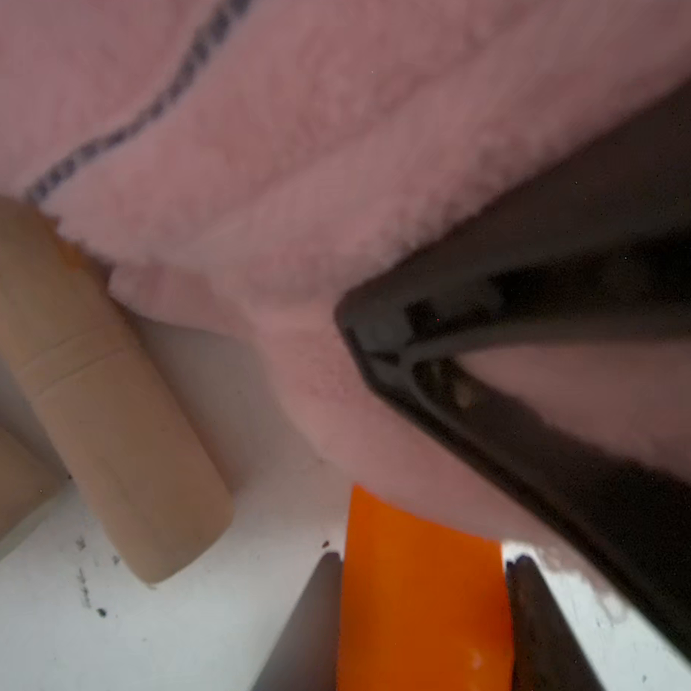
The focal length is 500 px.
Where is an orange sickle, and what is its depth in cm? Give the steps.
Location: (427, 645)
Endpoints: (340, 621), (510, 621)
Span in pixels = 510 - 340 = 170 px
Real span ~ 2.5 cm
Distance from the camera = focal length * real span / span in pixels = 500 * 2.5 / 170 = 7.4 cm
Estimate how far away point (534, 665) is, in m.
0.07
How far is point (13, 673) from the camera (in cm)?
12.6
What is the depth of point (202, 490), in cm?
11.1
